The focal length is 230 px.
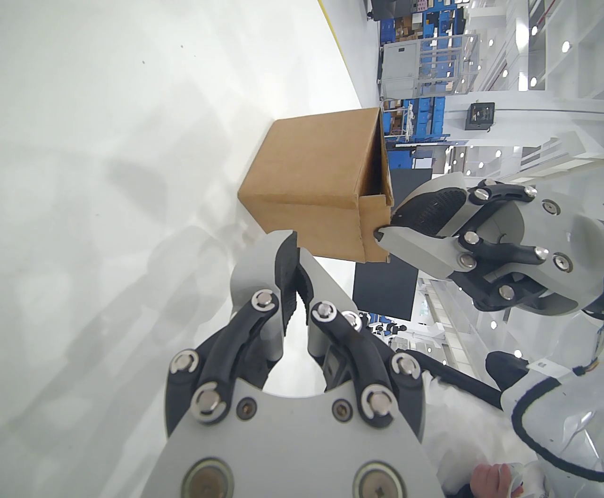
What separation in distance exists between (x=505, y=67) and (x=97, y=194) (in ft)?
30.164

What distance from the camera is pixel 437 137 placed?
20.215 ft

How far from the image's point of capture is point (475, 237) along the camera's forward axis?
0.429 feet

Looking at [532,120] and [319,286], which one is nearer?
[319,286]

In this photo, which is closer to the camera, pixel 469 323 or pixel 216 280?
pixel 216 280

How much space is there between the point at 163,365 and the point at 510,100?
29.416 feet

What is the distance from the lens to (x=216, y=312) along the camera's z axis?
6.08 inches

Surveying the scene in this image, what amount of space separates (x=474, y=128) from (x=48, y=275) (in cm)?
855.2

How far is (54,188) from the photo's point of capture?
0.072 m

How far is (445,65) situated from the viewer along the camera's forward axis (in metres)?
4.529

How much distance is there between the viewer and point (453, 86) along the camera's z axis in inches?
190.85

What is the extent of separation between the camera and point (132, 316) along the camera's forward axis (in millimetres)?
102

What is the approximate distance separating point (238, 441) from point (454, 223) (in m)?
0.186

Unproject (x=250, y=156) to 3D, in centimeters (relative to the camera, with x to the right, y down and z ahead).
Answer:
(-3.3, -7.1, 16.9)

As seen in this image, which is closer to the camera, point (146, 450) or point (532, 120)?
point (146, 450)

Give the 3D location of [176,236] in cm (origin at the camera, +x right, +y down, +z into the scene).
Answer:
(-6.3, -0.8, 11.9)

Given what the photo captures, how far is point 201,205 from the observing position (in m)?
0.132

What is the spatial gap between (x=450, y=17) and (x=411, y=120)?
3050 millimetres

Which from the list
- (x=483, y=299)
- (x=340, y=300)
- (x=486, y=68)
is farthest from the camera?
(x=486, y=68)

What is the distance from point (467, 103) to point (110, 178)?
28.247 feet

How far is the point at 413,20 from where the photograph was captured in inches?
224.52

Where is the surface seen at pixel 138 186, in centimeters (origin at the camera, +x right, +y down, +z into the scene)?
(-7.0, -2.9, 9.8)

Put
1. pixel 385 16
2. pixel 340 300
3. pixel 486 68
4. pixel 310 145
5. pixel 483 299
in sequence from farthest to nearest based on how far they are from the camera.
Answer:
pixel 486 68 → pixel 385 16 → pixel 310 145 → pixel 483 299 → pixel 340 300
